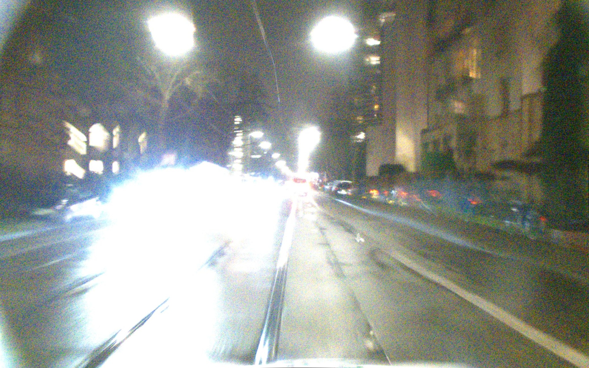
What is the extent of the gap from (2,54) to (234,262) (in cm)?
1133

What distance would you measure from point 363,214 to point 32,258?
1508 cm

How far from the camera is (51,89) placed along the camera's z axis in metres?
38.8

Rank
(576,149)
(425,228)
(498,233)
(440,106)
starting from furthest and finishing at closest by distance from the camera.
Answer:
(440,106) → (425,228) → (498,233) → (576,149)

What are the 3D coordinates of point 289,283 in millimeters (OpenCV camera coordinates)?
(-145, 1422, 7192)

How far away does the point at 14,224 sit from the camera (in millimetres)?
15585

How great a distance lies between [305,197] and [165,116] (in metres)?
28.1

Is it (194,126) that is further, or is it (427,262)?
(194,126)

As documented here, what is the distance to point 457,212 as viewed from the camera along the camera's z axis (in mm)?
19530

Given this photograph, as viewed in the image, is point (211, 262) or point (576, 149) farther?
point (576, 149)

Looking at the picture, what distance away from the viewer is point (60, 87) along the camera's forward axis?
132 ft

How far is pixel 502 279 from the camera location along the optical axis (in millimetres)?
7836

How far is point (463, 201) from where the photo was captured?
61.4ft

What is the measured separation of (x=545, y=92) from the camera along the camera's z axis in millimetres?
13477

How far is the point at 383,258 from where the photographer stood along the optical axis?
32.0ft

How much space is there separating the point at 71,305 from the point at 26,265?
3.49m

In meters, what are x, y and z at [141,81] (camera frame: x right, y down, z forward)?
(-9.70, -5.82, 30.45)

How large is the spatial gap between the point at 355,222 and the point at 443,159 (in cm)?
1233

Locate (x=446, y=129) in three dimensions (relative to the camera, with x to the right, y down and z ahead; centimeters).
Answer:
(1023, -341, 3442)

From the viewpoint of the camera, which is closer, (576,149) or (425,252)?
(425,252)

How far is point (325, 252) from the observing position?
1024cm

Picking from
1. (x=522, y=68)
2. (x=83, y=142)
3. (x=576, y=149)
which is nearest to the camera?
(x=576, y=149)

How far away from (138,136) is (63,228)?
44026mm
